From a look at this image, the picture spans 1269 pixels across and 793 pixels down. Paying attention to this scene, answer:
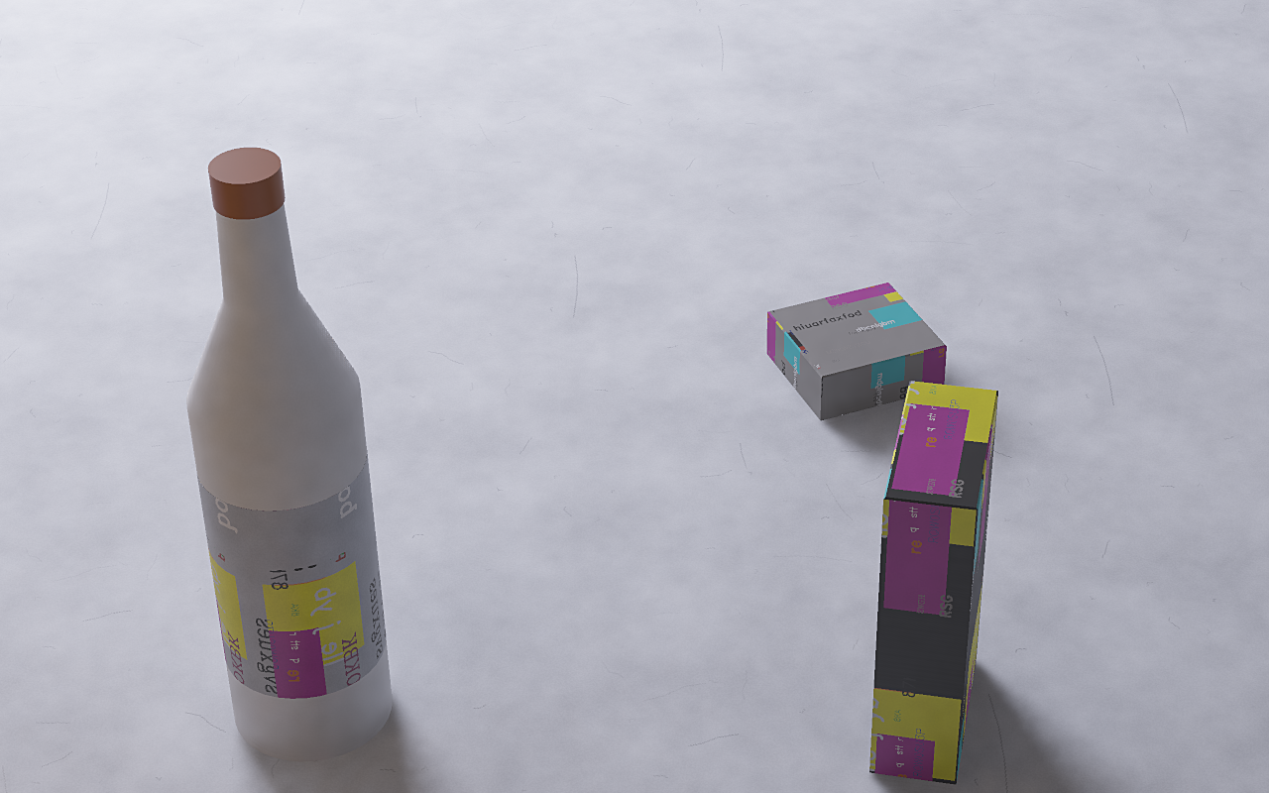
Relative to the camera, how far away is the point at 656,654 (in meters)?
1.215

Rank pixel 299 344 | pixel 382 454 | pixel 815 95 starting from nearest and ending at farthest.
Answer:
pixel 299 344 < pixel 382 454 < pixel 815 95

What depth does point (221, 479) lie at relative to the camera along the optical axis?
1070mm

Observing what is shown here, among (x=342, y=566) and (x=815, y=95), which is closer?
(x=342, y=566)

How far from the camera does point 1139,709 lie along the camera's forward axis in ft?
3.863

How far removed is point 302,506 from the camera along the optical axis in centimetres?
107.3

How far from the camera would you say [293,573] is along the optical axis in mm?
1093

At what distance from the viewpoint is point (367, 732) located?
3.824 feet

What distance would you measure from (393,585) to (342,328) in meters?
0.241

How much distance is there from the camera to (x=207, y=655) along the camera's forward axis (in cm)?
122.1

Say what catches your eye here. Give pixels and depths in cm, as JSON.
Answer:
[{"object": "bottle", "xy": [286, 491], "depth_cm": 106.6}]

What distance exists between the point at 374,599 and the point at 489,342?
0.331 meters

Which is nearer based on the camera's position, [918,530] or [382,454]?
[918,530]

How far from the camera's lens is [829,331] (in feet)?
4.556

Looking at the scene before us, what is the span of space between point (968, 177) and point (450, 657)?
547 millimetres

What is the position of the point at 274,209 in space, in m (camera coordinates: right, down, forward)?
(-0.148, -0.077, 1.016)

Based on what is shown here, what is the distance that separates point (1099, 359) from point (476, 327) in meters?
0.363

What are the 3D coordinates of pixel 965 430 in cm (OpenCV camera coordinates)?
(14.6, 1.5, 108.8)
